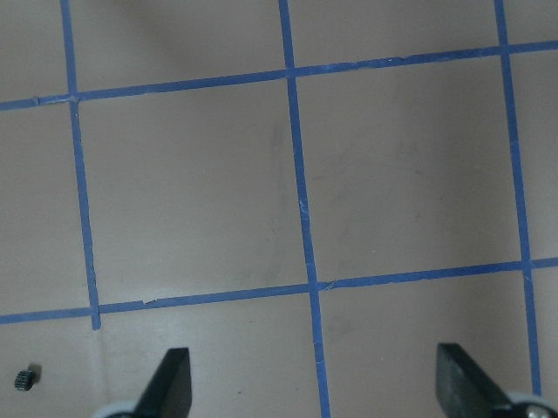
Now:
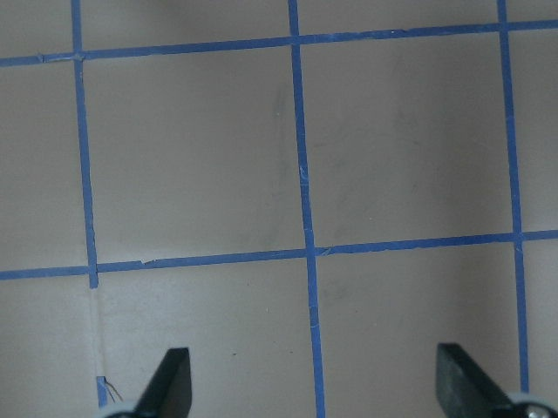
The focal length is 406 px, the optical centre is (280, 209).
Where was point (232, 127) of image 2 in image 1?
[229, 163]
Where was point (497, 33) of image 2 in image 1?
[498, 56]
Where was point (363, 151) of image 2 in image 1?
[363, 182]
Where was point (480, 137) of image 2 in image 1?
[484, 164]
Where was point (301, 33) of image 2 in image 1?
[296, 65]
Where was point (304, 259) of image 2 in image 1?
[307, 294]
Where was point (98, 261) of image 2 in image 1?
[100, 302]
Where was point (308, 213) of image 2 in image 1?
[309, 248]
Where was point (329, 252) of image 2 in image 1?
[332, 286]
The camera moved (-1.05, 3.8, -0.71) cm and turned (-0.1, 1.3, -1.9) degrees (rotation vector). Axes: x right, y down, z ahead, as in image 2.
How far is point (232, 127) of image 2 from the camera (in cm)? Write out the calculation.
In image 1: (229, 163)
Lens distortion: small
With the camera's turn undone = (229, 163) rotated by (0.1, -1.3, 1.9) degrees = (221, 160)
Shift in y = 160 - 127 = 33 px
Pixels from centre = 160 - 209 = -49 px
Depth = (focal length * move down - pixels from centre * move ahead) / shift = (406 * 3.8 - (-49) * (-0.71)) / 33 = (1542.8 - 34.79) / 33 = 1508.01 / 33 = 45.7 cm
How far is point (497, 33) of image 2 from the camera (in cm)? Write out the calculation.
In image 1: (498, 56)
Lens distortion: small
With the camera's turn undone = (498, 56) rotated by (0.1, -1.3, 1.9) degrees = (491, 64)
Shift in y = 64 - 33 = 31 px
Pixels from centre = 64 - 209 = -145 px
Depth = (focal length * move down - pixels from centre * move ahead) / shift = (406 * 3.8 - (-145) * (-0.71)) / 31 = (1542.8 - 102.95) / 31 = 1439.85 / 31 = 46.4 cm
